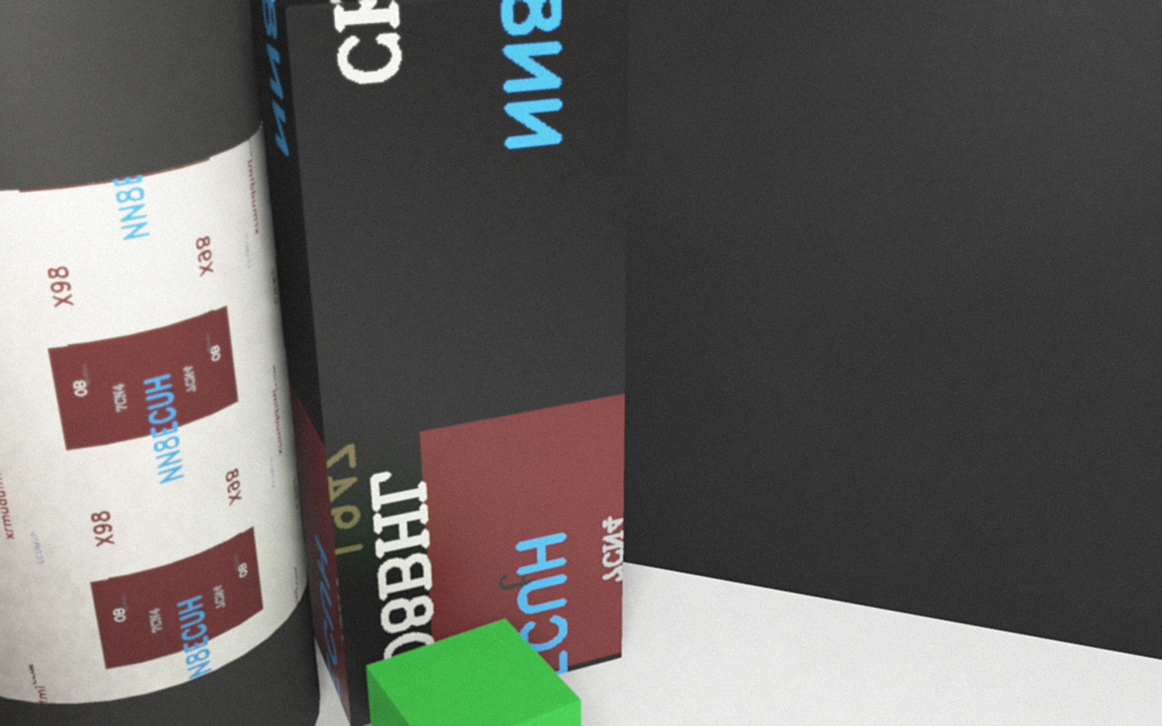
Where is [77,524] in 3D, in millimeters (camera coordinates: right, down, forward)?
(-103, 33, 269)

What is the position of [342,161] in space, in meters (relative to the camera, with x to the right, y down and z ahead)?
(-0.051, -0.043, 0.281)

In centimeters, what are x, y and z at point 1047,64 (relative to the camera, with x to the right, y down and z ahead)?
(20.2, -12.9, 57.0)

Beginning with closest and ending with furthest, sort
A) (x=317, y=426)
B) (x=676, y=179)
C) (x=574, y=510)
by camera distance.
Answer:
1. (x=317, y=426)
2. (x=574, y=510)
3. (x=676, y=179)

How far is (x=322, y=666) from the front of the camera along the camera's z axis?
0.36m

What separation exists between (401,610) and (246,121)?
12.9cm

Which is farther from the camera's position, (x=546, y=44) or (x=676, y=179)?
(x=676, y=179)

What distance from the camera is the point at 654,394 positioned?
69.5 cm

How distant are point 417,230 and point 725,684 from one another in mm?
152

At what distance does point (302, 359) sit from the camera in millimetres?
315

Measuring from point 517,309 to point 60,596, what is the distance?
4.65 inches

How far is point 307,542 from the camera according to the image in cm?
35.7

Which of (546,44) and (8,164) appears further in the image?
(546,44)

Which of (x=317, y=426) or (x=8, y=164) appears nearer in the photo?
(x=8, y=164)

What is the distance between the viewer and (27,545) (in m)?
0.27

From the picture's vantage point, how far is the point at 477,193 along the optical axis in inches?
11.66

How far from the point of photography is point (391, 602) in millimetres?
328

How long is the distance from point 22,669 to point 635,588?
17.8 centimetres

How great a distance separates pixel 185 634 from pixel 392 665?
4.7 centimetres

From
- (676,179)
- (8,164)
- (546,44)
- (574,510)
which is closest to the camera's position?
(8,164)

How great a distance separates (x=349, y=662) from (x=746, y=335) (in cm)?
37.5

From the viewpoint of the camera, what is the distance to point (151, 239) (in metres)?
0.26

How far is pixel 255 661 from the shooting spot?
1.004 feet
